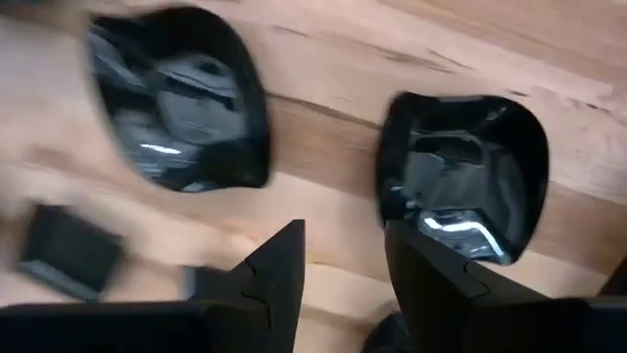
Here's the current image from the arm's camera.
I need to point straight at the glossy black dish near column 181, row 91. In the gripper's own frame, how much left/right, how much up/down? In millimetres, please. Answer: left: 81 mm; up: 40 mm
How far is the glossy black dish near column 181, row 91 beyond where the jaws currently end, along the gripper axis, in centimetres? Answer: around 7.2 cm
